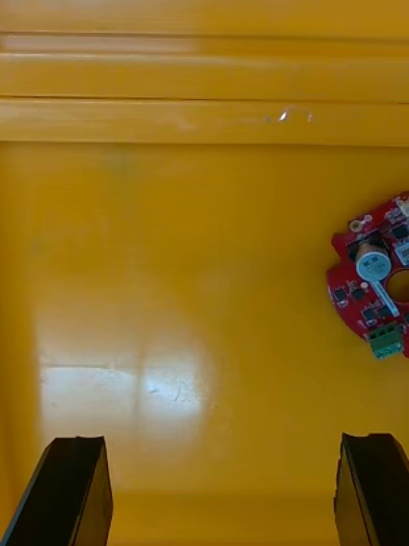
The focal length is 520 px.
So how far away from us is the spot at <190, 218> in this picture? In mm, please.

256

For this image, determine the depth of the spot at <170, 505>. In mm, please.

340

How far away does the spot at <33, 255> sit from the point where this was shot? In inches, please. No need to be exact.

11

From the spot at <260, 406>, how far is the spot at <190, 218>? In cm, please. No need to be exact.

12

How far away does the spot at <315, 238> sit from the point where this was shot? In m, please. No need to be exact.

0.26

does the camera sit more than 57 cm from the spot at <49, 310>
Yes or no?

no

